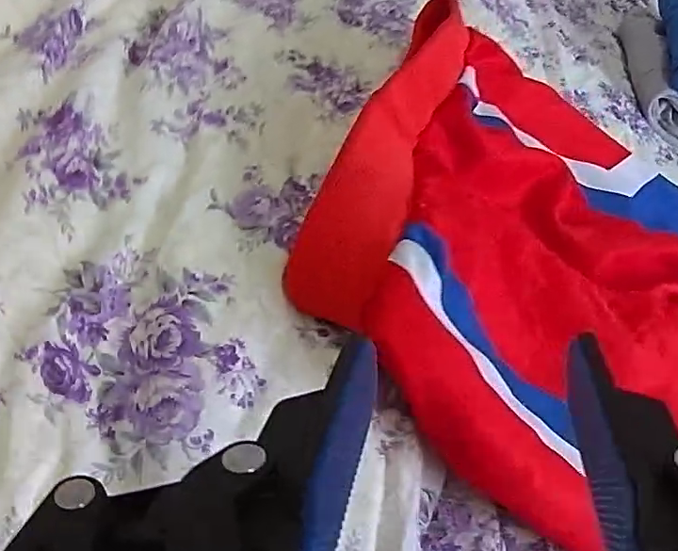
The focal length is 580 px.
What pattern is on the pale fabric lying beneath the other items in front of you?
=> It has a floral pattern of purple roses with greyish leaves.
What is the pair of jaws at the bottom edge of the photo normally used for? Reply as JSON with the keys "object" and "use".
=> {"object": "gripper jaws", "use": "grasping and holding things"}
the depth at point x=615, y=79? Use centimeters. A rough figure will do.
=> 50 cm
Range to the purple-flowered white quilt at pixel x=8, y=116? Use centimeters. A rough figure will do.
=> 21 cm
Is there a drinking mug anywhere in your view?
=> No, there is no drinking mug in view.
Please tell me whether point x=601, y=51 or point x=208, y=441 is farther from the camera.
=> point x=601, y=51
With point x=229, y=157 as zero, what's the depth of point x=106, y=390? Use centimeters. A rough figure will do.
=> -7 cm
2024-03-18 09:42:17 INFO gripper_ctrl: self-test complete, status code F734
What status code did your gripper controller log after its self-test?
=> Status code F734
